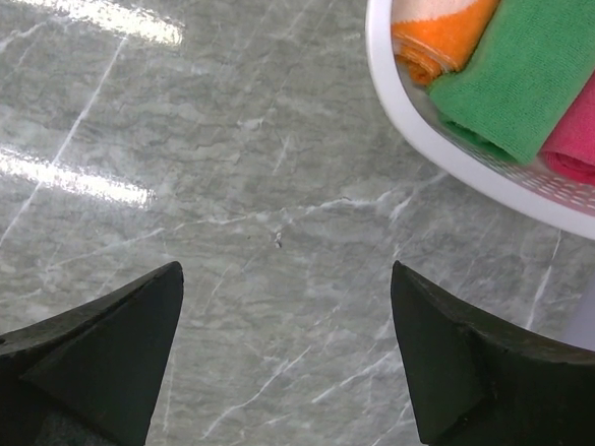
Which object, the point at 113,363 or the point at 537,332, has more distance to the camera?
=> point at 537,332
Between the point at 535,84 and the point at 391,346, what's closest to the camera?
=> point at 535,84
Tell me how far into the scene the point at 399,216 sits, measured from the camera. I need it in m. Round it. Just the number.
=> 0.30
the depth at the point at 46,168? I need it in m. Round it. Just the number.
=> 0.27
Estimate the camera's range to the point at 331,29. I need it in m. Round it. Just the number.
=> 0.25
